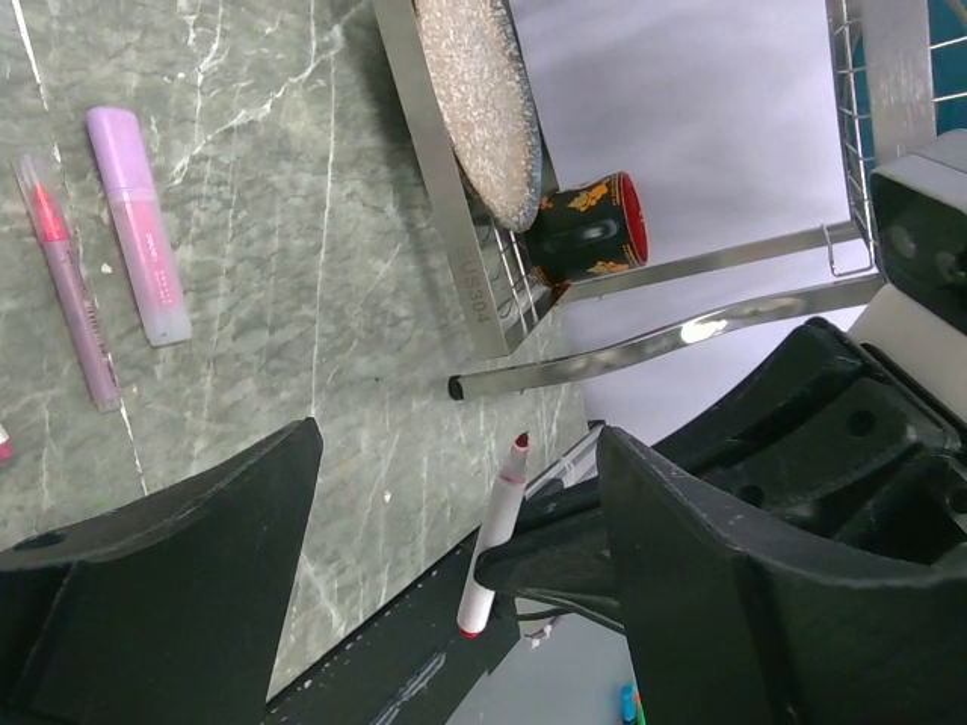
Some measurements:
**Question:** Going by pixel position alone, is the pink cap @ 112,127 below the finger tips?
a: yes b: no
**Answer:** b

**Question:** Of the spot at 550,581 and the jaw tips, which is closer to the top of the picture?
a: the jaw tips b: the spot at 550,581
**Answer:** a

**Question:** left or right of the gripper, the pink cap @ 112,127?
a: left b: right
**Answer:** a

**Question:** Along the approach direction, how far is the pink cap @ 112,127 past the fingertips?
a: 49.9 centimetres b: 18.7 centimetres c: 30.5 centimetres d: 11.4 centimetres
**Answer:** b

